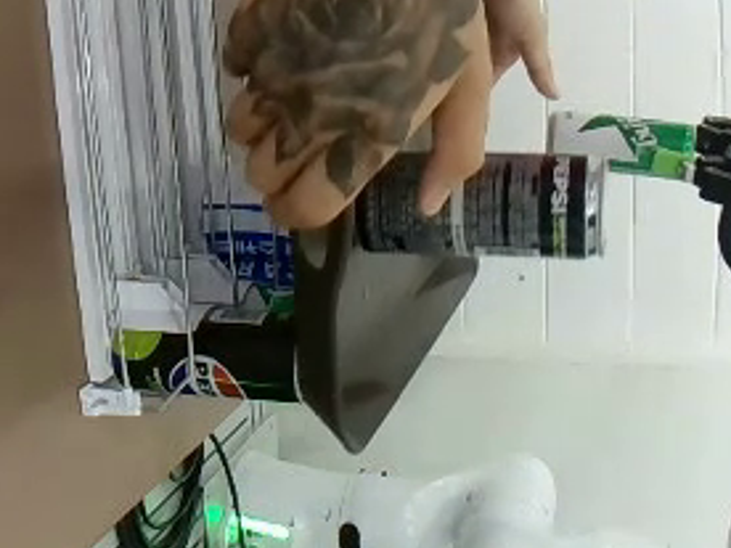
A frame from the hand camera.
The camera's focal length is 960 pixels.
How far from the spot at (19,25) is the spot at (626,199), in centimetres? 168
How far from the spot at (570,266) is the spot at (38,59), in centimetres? 168
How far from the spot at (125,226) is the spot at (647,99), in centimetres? 158
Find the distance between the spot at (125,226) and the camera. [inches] 24
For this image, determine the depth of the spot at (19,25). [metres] 0.50
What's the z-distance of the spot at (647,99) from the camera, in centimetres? 196
